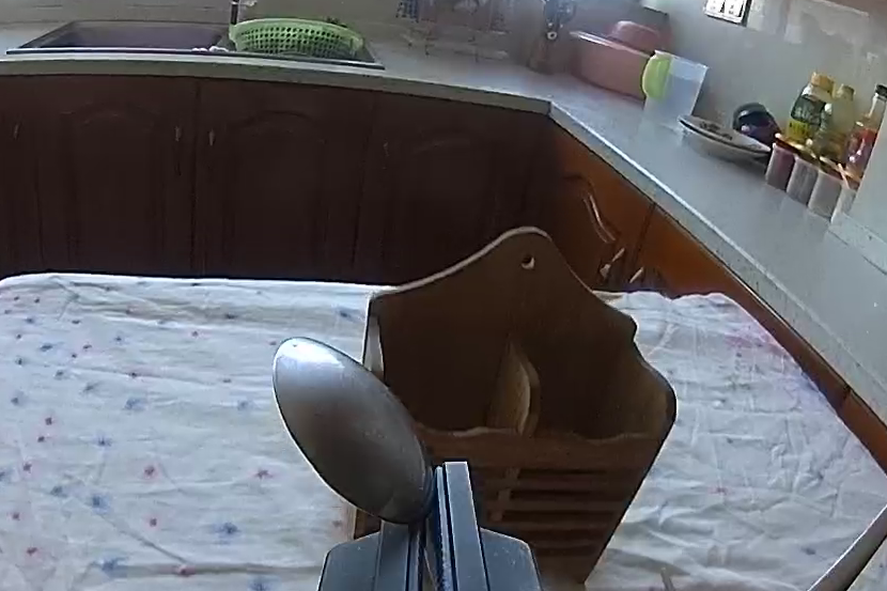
I'd like to know the width of the spoon seen at (354,431). Report lengths in m. Digits only. 0.018
What size is the spoon seen at (354,431) along its longest edge, in m? Digits only. 0.038
What distance separates the spoon seen at (354,431) from the camera, in m? Digits only. 0.105
